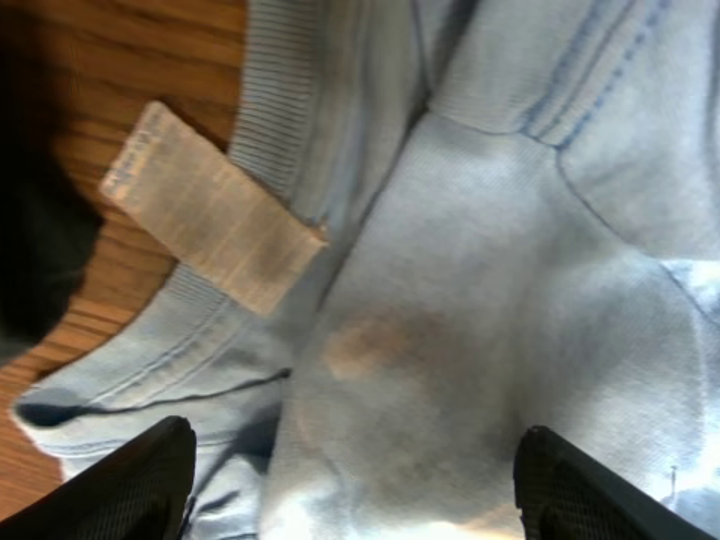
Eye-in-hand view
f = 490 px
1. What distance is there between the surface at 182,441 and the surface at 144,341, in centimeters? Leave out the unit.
5.4
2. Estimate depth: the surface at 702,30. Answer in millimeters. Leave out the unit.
86
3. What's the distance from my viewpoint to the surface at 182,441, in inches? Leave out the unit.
3.5
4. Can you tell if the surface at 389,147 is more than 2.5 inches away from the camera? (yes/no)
yes
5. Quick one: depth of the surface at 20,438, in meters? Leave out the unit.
0.165
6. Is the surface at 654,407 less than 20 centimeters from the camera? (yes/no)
yes
